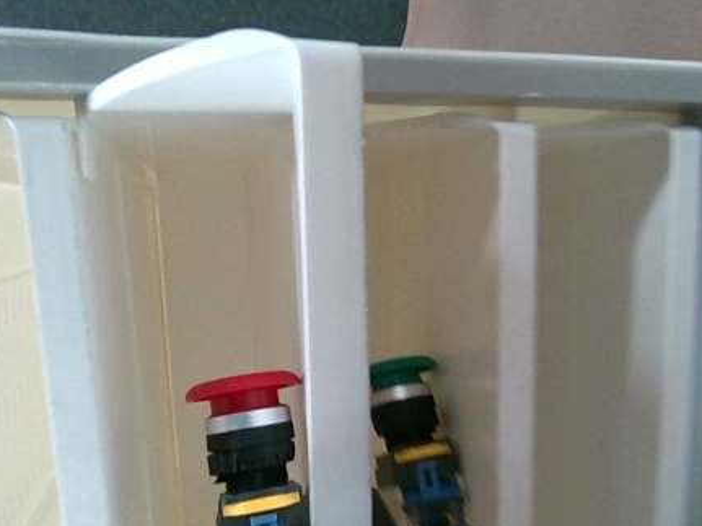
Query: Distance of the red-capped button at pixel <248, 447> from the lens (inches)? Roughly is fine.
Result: It's about 7 inches away.
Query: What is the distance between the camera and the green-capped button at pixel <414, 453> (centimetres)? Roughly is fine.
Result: Roughly 25 centimetres from the viewpoint.
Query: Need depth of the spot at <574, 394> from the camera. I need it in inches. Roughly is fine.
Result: Its depth is about 11 inches.
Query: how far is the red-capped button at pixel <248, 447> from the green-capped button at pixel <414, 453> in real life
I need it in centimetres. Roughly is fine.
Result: Straight line: 9 centimetres.
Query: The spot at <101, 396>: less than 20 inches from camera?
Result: yes
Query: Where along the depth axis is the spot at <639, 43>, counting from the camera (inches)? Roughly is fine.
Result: 11 inches, roughly.
